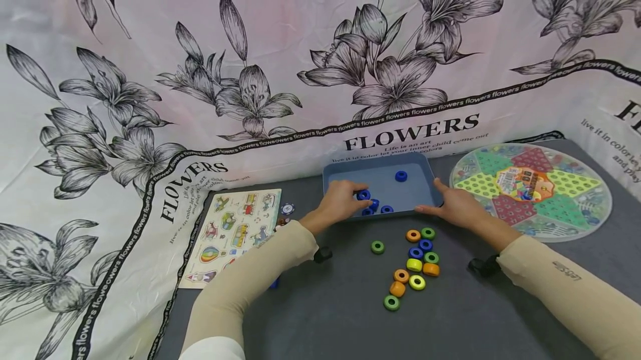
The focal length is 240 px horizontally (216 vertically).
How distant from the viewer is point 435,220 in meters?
0.540

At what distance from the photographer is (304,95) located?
49.2cm

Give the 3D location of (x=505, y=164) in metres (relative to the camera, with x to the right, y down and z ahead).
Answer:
(0.472, -0.044, 0.604)

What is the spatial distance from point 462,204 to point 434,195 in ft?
0.365

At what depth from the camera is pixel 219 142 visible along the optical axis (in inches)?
22.99

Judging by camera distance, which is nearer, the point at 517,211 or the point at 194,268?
the point at 517,211

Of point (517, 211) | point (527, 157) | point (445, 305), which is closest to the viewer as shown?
point (445, 305)

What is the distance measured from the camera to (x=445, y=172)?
627 mm

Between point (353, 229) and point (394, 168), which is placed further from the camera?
point (394, 168)

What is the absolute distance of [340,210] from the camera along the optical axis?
45.5 centimetres

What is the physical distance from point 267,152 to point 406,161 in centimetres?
37.2

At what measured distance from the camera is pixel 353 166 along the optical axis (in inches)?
27.30

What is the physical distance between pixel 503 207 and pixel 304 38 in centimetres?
54.8

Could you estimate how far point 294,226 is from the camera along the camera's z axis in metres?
0.421

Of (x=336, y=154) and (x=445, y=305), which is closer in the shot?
(x=445, y=305)

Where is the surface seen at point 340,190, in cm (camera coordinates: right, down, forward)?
(4.8, 2.1, 46.9)

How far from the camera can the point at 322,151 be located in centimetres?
61.8

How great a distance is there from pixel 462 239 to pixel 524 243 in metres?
0.135

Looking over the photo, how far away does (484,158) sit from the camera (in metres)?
0.622

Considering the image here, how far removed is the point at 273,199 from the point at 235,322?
396 millimetres

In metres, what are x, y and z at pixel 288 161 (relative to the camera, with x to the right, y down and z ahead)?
(-0.071, -0.055, 0.640)

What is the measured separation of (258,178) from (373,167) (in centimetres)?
33.3

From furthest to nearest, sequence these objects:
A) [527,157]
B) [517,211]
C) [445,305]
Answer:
1. [527,157]
2. [517,211]
3. [445,305]
